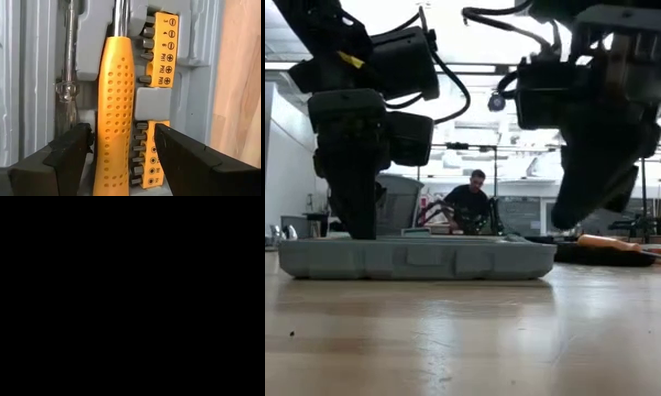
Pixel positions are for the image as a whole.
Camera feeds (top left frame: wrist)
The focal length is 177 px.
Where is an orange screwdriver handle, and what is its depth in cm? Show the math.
Position in the image: (115, 109)
Endpoints: (98, 115), (132, 117)
Span in the image = sqrt((132 - 98)**2 + (117 - 115)**2) = 34 px
Physical span ~ 2.0 cm
Depth = focal length * physical span / span in the image = 177 * 2.0 / 34 = 10.4 cm
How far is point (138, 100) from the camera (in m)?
0.109
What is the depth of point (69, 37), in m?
0.092
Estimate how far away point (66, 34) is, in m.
0.093
